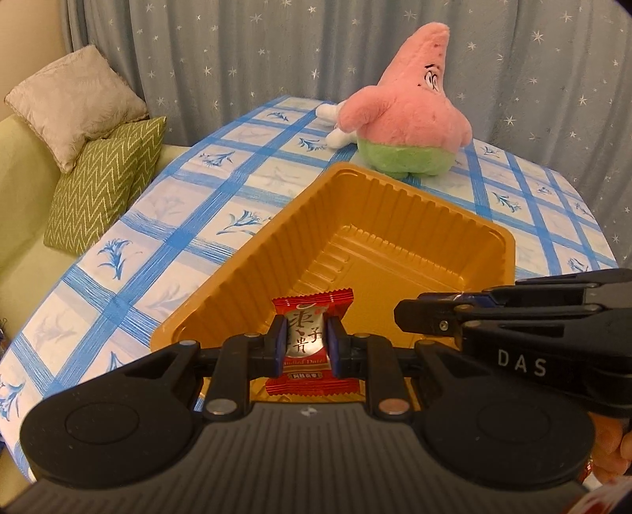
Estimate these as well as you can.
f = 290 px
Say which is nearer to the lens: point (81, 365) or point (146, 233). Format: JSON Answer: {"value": "point (81, 365)"}
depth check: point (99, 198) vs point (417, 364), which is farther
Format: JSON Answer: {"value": "point (99, 198)"}
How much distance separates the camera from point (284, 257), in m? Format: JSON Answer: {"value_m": 0.255}
